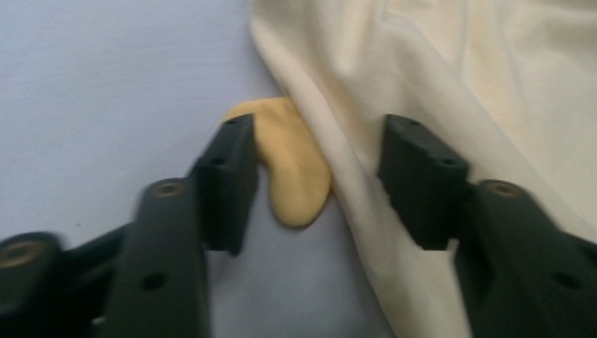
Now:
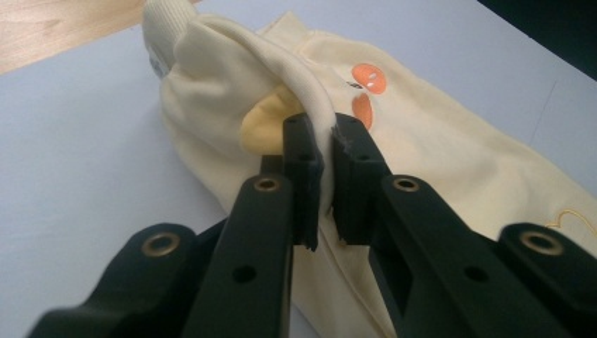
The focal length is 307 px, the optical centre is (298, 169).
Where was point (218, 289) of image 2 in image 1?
on the gripper
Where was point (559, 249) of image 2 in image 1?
on the gripper
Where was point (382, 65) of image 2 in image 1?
out of view
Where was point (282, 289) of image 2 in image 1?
on the gripper
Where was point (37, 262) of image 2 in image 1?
[209, 92]
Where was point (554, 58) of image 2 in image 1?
out of view
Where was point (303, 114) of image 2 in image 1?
moved
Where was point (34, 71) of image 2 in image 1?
out of view
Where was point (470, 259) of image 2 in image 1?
on the gripper
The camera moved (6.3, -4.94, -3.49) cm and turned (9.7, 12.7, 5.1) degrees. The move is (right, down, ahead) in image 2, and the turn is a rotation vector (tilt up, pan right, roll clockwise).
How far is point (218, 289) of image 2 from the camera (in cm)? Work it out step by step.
Same point in image 1: it moves with the camera, so can't triangulate
Estimated depth ≈ 5.2 cm
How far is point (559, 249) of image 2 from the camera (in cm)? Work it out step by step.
Same point in image 1: it moves with the camera, so can't triangulate
Estimated depth ≈ 6.2 cm
